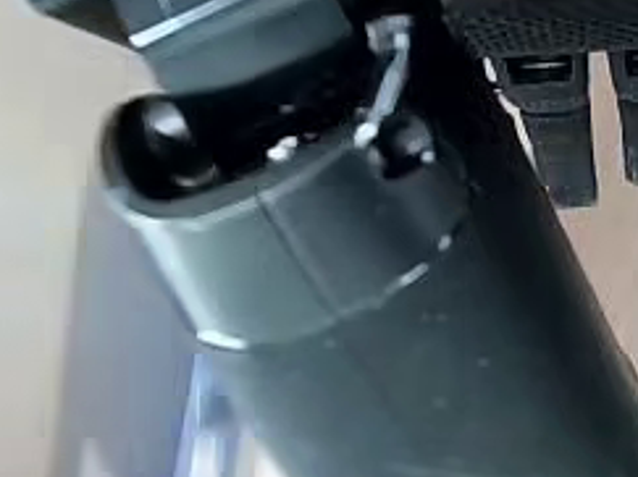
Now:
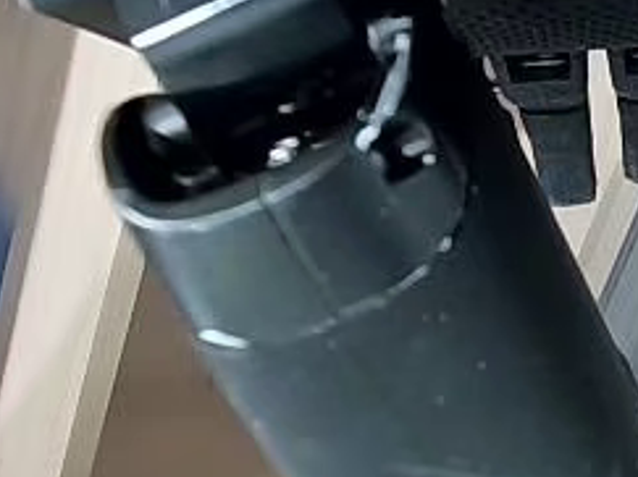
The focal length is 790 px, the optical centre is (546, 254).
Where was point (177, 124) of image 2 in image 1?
on the gripper
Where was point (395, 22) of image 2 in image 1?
on the gripper
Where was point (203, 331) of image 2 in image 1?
on the gripper
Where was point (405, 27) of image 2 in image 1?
on the gripper
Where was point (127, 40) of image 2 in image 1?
on the gripper
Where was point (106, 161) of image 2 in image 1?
on the gripper
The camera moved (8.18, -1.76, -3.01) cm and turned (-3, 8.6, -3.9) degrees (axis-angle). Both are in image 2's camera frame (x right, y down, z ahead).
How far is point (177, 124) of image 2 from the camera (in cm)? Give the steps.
Same point in image 1: it moves with the camera, so can't triangulate
Estimated depth ~ 6.1 cm
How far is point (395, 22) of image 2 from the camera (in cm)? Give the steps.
Same point in image 1: it moves with the camera, so can't triangulate
Estimated depth ~ 6.0 cm
